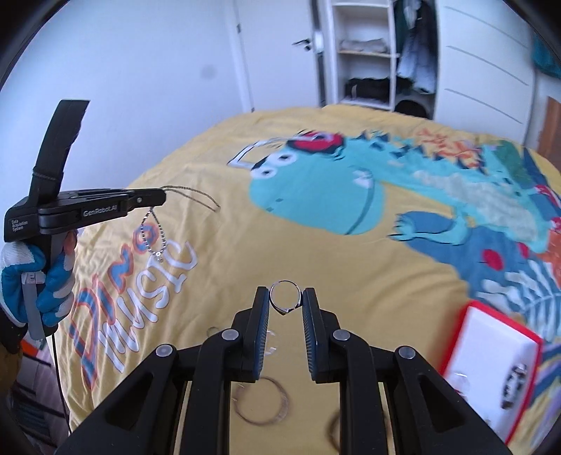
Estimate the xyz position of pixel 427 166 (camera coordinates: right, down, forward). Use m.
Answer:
(0.415, -0.210, 0.507)

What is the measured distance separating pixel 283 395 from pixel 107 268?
47.4cm

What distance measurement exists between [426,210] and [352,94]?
4.222 ft

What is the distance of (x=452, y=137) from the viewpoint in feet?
2.13

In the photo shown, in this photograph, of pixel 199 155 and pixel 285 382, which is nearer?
pixel 285 382

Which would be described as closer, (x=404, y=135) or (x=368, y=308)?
(x=368, y=308)

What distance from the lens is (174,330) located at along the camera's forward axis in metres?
0.29

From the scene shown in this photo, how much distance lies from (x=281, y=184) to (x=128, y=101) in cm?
146.3

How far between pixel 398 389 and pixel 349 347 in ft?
0.08

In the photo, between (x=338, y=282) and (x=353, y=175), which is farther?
(x=353, y=175)

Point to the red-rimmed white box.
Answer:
[487, 367]

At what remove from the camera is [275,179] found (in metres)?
0.52

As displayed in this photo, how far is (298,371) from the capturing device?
0.789 ft

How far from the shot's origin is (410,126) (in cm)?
73.9

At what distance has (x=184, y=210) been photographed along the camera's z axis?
48.0cm

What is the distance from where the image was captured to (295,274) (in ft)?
1.11

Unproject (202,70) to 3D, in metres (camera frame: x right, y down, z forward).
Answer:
(-0.759, -1.539, 1.420)

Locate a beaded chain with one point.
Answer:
(153, 232)

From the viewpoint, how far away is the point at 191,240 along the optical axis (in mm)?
414

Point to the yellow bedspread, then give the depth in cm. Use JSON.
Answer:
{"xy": [350, 265], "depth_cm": 33.3}
